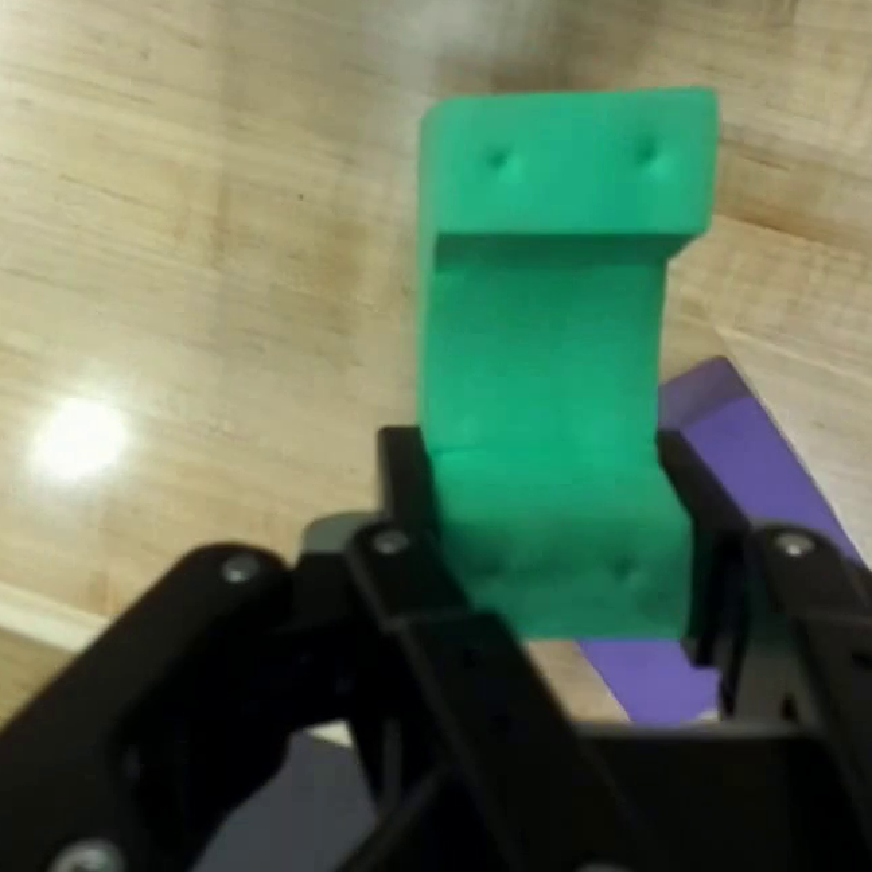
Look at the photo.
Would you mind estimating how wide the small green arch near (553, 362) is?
3.7 centimeters
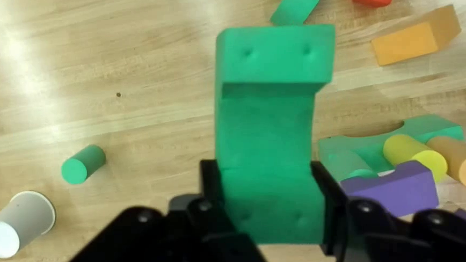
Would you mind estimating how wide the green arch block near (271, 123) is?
3.7 centimeters
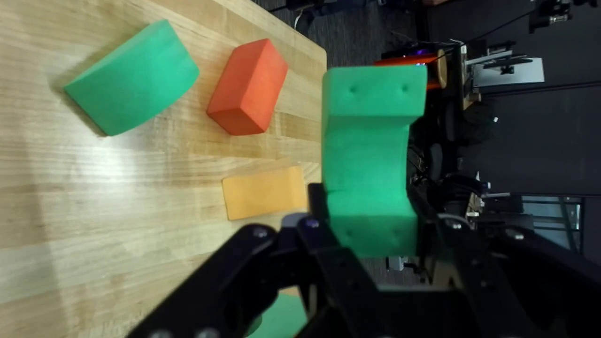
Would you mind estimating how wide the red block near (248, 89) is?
5.0 centimeters
